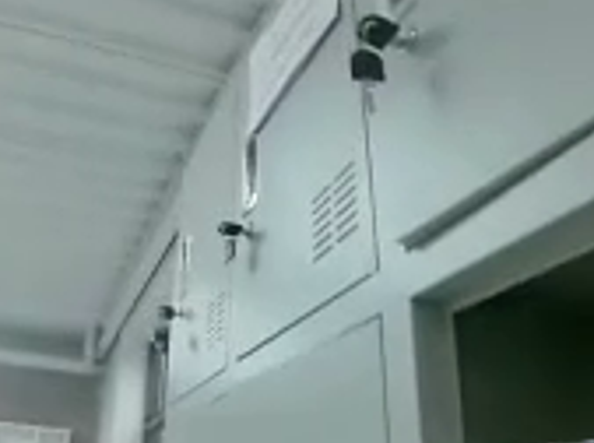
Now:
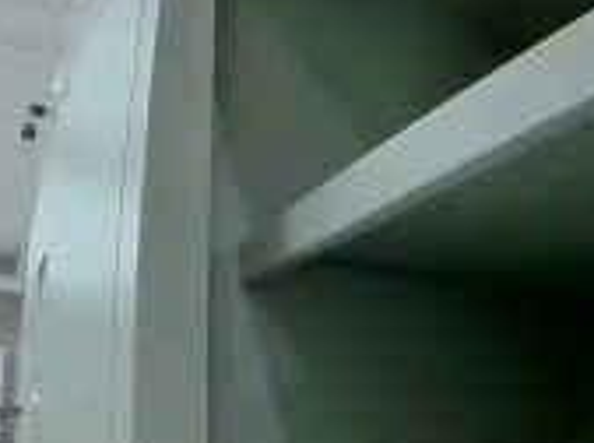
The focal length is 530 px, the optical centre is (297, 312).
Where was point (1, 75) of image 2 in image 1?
[77, 180]
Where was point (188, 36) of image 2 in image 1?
out of view
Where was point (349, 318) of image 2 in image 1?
out of view
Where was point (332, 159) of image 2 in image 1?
out of view
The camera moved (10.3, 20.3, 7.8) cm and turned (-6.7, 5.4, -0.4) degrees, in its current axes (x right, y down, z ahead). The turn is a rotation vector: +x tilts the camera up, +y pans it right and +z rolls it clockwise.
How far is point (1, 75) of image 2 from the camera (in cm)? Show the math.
In image 1: (77, 180)
Lens distortion: too large to triangulate
Depth by eye ≈ 237.8 cm
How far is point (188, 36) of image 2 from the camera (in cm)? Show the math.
In image 1: out of view, so can't triangulate
Depth by eye ≈ 21.1 cm
